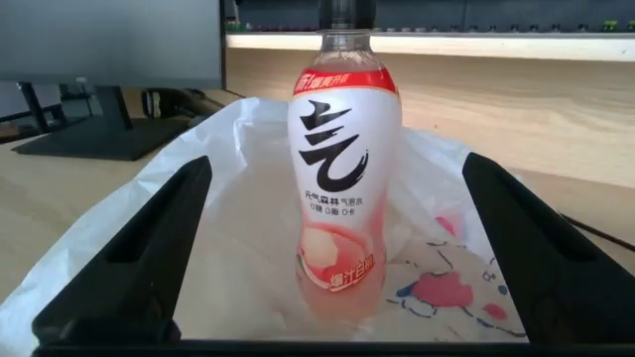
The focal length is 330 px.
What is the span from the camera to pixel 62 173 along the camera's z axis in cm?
49.2

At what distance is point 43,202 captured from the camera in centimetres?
41.6

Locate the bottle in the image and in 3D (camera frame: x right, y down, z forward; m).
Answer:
(341, 198), at (0.015, 0.011, 0.187)

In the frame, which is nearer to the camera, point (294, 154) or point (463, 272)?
point (294, 154)

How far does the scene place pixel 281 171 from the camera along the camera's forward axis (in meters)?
0.23

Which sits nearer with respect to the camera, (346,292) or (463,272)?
(346,292)

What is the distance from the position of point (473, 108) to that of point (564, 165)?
0.14 metres

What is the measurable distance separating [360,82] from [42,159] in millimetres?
619

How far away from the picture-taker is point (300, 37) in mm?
444

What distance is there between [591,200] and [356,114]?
15.47 inches

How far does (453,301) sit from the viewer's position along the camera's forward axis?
0.26 metres

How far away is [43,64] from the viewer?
1.884 ft

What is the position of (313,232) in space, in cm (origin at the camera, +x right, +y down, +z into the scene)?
(-0.2, 3.4, 21.0)

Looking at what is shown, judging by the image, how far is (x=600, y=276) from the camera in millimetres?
68

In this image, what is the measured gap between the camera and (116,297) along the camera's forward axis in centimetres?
6.4

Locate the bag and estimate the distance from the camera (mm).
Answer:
(103, 224), 151 mm

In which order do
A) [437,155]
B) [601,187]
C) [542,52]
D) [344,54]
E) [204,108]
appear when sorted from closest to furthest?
1. [344,54]
2. [437,155]
3. [542,52]
4. [601,187]
5. [204,108]

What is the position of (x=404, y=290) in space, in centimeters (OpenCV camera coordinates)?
(7.4, 9.2, 26.8)

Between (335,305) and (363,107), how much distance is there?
144 mm
